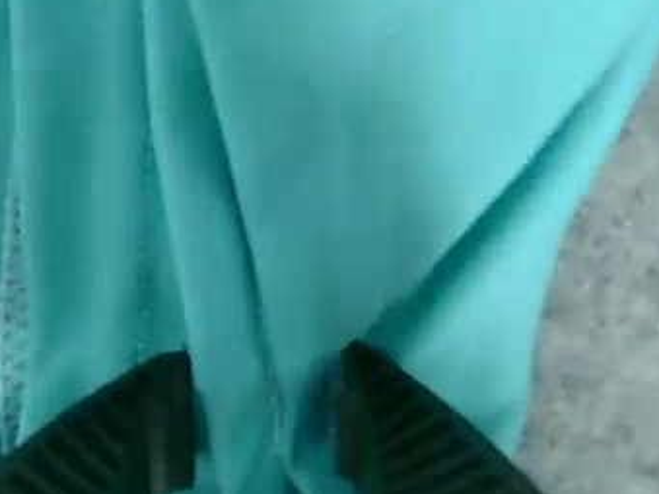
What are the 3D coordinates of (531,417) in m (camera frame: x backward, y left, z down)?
(-0.136, -0.030, 0.025)

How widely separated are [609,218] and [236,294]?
0.174 feet

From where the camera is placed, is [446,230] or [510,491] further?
[446,230]

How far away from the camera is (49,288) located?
0.407ft

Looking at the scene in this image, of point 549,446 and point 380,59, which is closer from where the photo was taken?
point 380,59

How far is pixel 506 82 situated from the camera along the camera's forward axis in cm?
11.5

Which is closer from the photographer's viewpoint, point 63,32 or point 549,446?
point 63,32

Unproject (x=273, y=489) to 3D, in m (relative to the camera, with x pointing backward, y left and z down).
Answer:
(-0.132, 0.008, 0.036)

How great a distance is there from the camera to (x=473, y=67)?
0.115m

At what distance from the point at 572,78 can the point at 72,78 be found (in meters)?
0.065

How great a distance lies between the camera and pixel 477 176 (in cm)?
11.9

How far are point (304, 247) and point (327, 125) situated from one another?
1.7 cm

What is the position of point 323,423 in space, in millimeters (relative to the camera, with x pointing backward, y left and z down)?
(-130, 1, 26)

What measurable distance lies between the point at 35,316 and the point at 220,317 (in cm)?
2.7

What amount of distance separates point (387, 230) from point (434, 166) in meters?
0.011

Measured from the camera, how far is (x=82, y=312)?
125mm

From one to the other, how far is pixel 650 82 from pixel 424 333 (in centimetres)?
4.4

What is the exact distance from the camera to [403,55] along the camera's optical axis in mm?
115

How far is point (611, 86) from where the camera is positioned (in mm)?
116

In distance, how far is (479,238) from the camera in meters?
0.121

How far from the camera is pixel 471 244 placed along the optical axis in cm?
12.1
